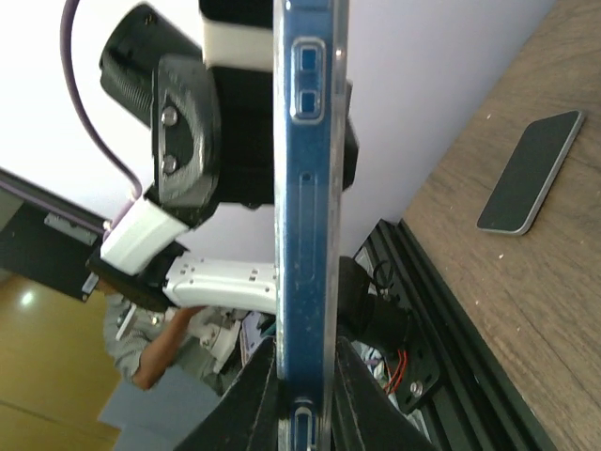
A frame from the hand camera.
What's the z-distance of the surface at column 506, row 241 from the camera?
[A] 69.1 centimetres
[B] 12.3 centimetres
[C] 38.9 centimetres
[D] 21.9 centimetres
C
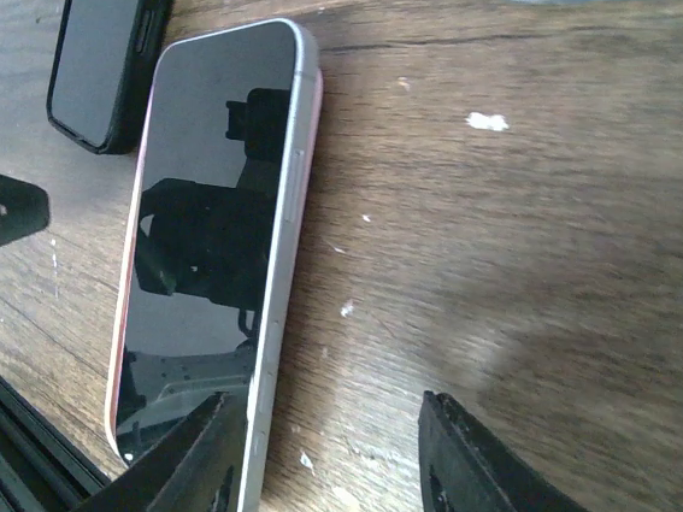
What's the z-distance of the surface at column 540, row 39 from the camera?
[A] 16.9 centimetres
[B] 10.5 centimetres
B
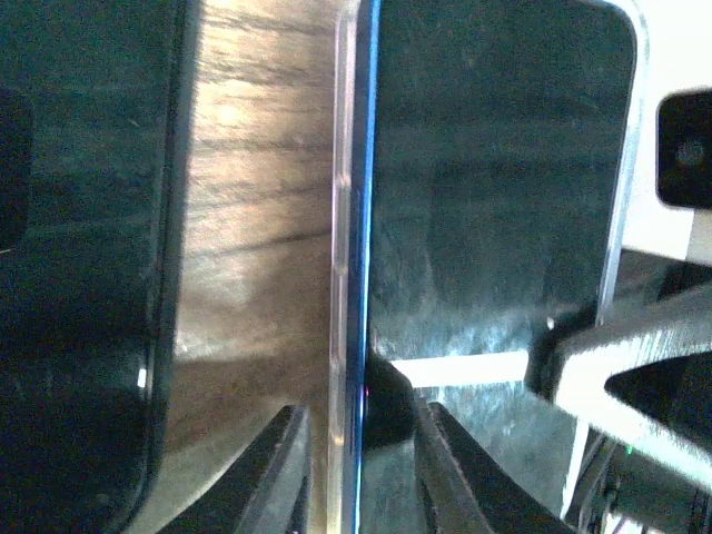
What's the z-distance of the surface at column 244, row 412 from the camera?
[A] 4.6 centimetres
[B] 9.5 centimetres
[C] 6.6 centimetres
B
